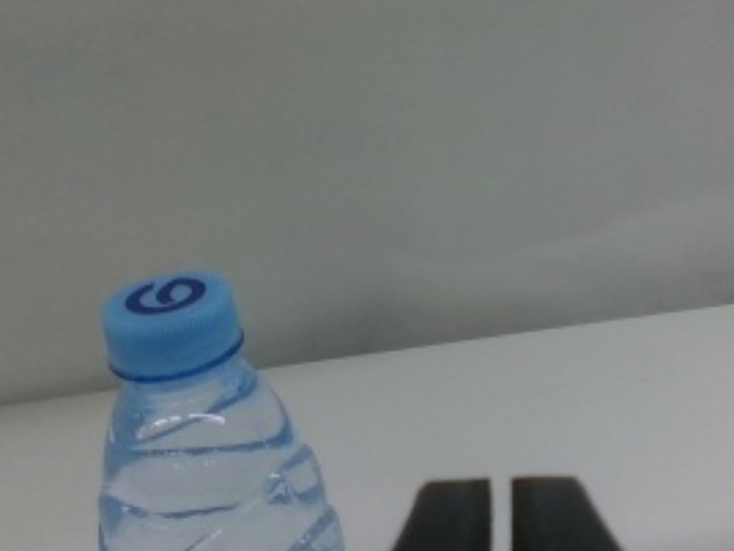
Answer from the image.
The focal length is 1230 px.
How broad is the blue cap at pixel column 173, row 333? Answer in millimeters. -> The blue cap at pixel column 173, row 333 measures 29 millimeters across.
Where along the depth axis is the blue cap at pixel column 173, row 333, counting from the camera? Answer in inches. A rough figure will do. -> Measured from the camera, the blue cap at pixel column 173, row 333 is 11 inches away.
